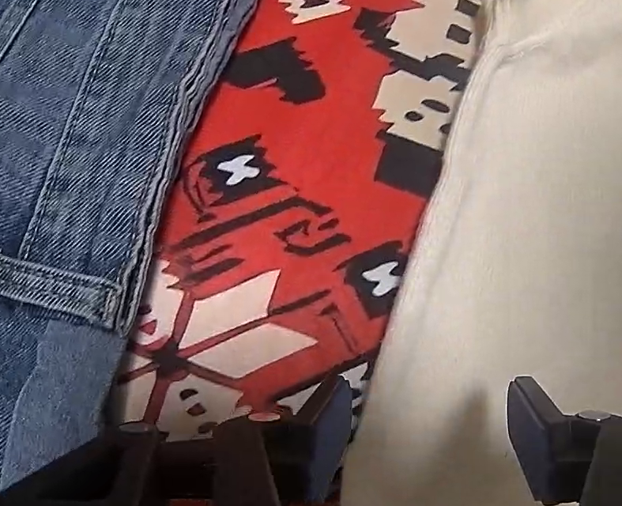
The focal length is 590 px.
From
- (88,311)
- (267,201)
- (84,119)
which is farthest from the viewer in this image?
(267,201)

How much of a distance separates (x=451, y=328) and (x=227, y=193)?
0.319 feet

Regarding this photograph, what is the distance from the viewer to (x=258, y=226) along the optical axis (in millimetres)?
219

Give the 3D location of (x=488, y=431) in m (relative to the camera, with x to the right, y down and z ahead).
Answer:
(0.061, 0.064, 0.196)

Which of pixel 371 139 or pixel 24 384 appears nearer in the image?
pixel 24 384

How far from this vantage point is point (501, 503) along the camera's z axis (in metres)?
0.189

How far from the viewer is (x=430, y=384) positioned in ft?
0.654

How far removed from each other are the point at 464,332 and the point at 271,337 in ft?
0.227

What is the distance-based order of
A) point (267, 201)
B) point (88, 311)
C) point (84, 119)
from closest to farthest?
point (88, 311) < point (84, 119) < point (267, 201)

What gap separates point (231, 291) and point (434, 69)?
0.419ft

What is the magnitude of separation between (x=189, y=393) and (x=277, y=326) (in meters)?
0.040

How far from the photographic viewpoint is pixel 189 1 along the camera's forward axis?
0.697 feet

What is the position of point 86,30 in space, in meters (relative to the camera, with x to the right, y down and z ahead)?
(-0.090, -0.084, 0.205)

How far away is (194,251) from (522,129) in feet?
0.462

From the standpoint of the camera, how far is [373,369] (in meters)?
0.200

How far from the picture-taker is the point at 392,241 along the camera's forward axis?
220mm

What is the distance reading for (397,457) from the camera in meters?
0.193

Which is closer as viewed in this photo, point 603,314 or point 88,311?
point 88,311

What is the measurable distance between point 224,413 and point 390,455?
0.059 meters

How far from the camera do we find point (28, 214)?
0.611ft

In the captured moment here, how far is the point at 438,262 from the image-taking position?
0.690ft

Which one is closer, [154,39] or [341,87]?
[154,39]

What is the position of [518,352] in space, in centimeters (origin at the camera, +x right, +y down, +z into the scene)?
(7.6, 3.7, 20.4)
